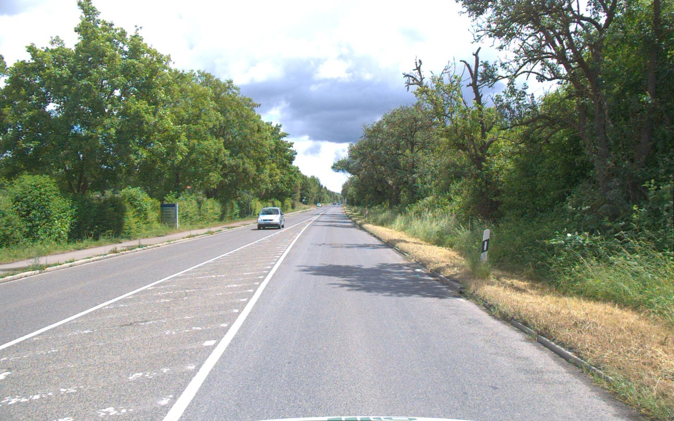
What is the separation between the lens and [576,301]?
8748mm

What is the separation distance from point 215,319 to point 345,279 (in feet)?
15.4

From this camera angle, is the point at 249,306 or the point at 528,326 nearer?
the point at 528,326

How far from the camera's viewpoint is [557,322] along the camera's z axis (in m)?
6.71

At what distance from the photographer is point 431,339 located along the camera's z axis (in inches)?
265

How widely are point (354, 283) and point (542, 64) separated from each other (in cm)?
679

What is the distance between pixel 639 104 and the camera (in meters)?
13.2

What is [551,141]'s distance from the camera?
52.3 ft

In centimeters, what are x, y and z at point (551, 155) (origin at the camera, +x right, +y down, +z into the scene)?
(584, -137, 1584)

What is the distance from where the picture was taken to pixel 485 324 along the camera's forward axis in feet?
24.9

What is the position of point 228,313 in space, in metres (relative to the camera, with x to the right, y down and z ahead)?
(-1.64, 1.45, 8.14)

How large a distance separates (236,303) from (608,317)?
17.7ft

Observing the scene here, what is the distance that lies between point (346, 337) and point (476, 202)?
52.9 ft

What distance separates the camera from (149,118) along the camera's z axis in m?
25.1

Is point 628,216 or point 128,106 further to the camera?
point 128,106

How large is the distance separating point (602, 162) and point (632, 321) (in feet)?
19.1

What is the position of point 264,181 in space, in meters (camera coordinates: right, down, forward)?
(-8.61, -2.64, 62.76)

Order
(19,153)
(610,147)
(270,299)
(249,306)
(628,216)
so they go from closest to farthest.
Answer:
1. (249,306)
2. (270,299)
3. (628,216)
4. (610,147)
5. (19,153)

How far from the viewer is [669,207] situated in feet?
34.3

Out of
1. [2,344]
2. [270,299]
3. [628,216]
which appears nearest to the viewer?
[2,344]

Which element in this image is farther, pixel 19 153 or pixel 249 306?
pixel 19 153

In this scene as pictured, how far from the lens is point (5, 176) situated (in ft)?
80.2

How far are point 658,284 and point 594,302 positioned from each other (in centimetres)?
93
